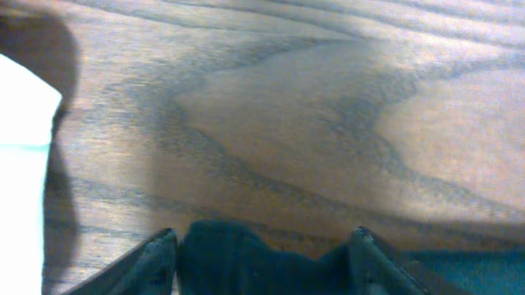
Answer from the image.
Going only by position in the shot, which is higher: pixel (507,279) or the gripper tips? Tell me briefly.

The gripper tips are higher in the shot.

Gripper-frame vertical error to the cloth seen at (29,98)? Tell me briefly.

Move 4.7 cm up.

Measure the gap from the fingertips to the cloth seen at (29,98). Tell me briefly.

I estimate 9.5 cm.

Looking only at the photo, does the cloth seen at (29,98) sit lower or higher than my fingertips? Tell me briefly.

The cloth seen at (29,98) is higher in the photo.

